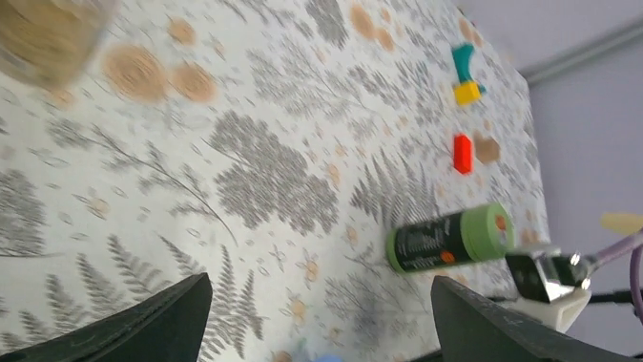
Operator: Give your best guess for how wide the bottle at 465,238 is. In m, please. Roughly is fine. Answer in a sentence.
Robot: I'd put it at 0.04 metres.
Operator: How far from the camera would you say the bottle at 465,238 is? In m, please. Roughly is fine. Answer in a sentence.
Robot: The camera is 0.35 metres from the bottle at 465,238.
